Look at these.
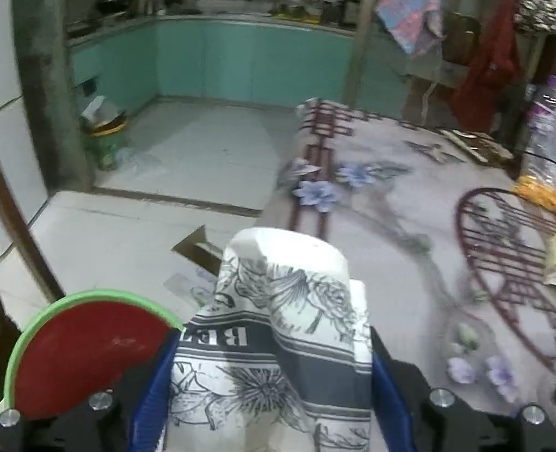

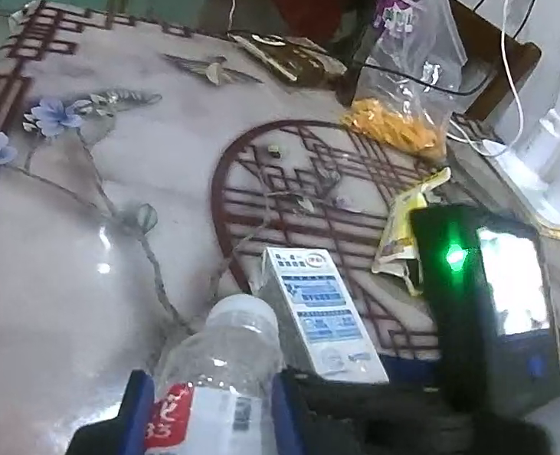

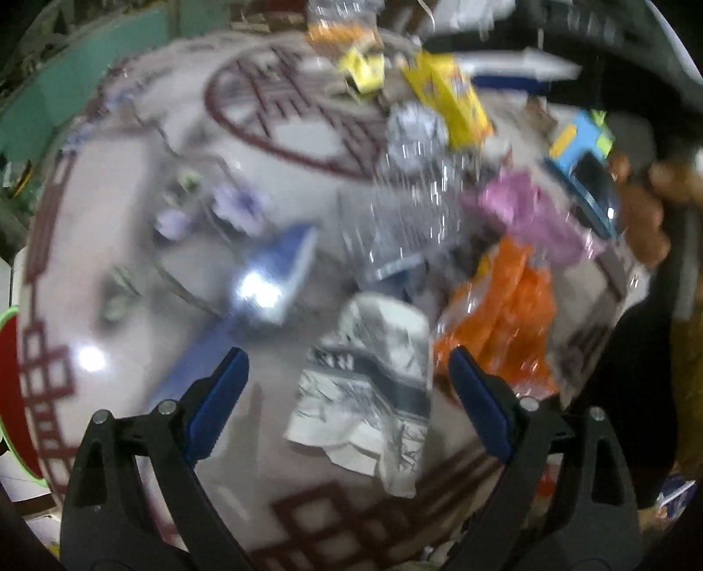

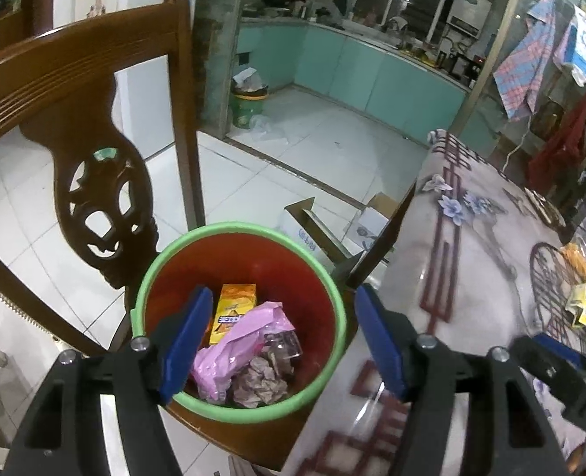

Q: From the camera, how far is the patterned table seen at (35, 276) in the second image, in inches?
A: Approximately 10.8 in
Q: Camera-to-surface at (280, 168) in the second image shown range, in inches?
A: Approximately 18.7 in
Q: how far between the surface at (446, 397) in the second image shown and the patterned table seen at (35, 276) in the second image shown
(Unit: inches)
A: Approximately 9.9 in
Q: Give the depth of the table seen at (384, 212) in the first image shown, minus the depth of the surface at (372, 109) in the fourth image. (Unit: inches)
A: -77.6 in
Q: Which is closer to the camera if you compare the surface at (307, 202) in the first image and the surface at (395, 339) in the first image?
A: The surface at (395, 339) in the first image
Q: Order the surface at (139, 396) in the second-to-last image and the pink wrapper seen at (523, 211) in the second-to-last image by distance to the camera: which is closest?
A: The surface at (139, 396) in the second-to-last image
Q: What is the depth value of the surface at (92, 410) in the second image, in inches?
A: Approximately 9.0 in
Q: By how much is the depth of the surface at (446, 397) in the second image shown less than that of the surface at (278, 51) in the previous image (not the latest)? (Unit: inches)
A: 6.7 in
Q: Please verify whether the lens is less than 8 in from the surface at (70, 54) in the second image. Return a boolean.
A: False
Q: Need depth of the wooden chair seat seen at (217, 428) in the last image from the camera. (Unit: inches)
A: Approximately 15.2 in
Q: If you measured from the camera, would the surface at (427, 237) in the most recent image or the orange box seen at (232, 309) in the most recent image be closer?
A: The surface at (427, 237) in the most recent image
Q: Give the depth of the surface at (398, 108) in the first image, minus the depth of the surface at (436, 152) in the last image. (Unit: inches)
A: 27.1 in
